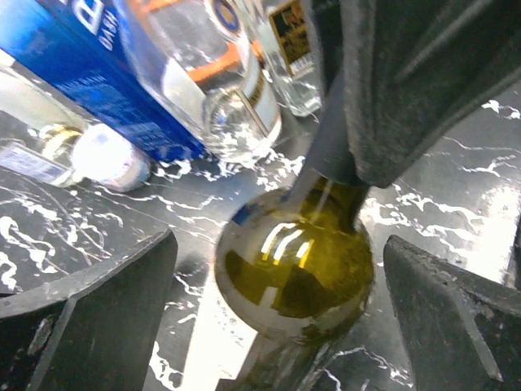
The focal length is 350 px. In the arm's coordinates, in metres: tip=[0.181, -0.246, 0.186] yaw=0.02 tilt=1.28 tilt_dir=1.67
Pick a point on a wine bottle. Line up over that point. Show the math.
Wine bottle: pixel (295, 256)
Going straight down, the gripper lands at: (277, 240)
Error right in the image ≈ 0.011 m
Error up in the image ≈ -0.010 m
Image right, in the arm's axes = (cos(yaw), sin(yaw)) = (cos(0.02), sin(0.02)) = (1.000, 0.020)
Image up, in the arm's axes = (-sin(yaw), cos(yaw)) = (-0.020, 1.000)
Move = error right × image right + error up × image up = 0.011 × (1.000, 0.020) + (-0.010) × (-0.020, 1.000) = (0.011, -0.010) m
Goal = tip + move = (0.181, -0.246) + (0.011, -0.010) = (0.192, -0.256) m
Length of the move = √(0.011² + (-0.010)²) = 0.015 m
Lined up to begin with (within 0.02 m)? 0.015 < 0.02, so yes
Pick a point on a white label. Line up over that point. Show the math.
White label: pixel (16, 158)
Going straight down, the gripper lands at: (277, 240)
Error right in the image ≈ -0.295 m
Error up in the image ≈ 0.129 m
Image right, in the arm's axes = (cos(yaw), sin(yaw)) = (cos(0.02), sin(0.02)) = (1.000, 0.020)
Image up, in the arm's axes = (-sin(yaw), cos(yaw)) = (-0.020, 1.000)
Move = error right × image right + error up × image up = -0.295 × (1.000, 0.020) + 0.129 × (-0.020, 1.000) = (-0.298, 0.123) m
Goal = tip + move = (0.181, -0.246) + (-0.298, 0.123) = (-0.117, -0.123) m
Length of the move = √((-0.298)² + 0.123²) = 0.322 m
Lined up to begin with (within 0.02 m)? 0.322 ≥ 0.02, so no
